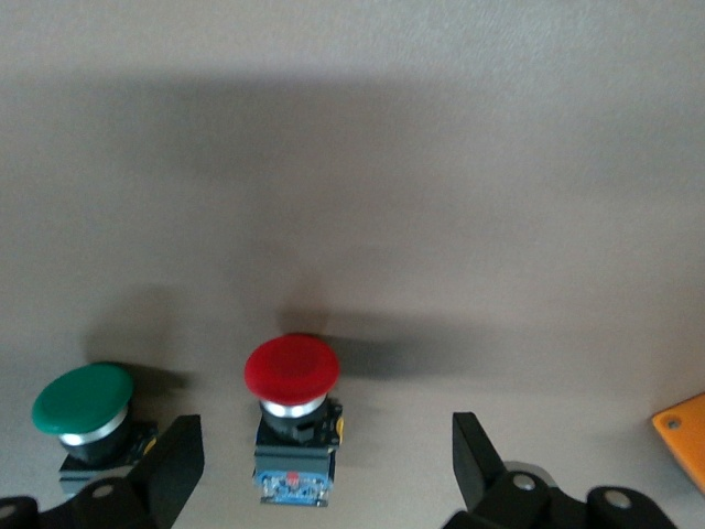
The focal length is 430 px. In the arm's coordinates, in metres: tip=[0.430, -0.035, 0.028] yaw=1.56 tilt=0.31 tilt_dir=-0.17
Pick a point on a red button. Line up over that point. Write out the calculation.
Red button: pixel (292, 369)
Going straight down, the gripper lands at: (330, 395)
Gap right in the image ≈ -0.016 m
Gap up in the image ≈ 0.012 m
Image right, in the arm's axes = (cos(yaw), sin(yaw)) = (cos(1.56), sin(1.56)) = (0.011, 1.000)
Image up, in the arm's axes = (-sin(yaw), cos(yaw)) = (-1.000, 0.011)
Move = gap right × image right + gap up × image up = -0.016 × (0.011, 1.000) + 0.012 × (-1.000, 0.011) = (-0.012, -0.016) m
New position = tip + move = (0.430, -0.035) + (-0.012, -0.016) = (0.418, -0.051) m
Distance to move = √((-0.012)² + (-0.016)²) = 0.02000 m
Lined up before the move (within 0.02 m)? 0.02000 ≥ 0.02, so no
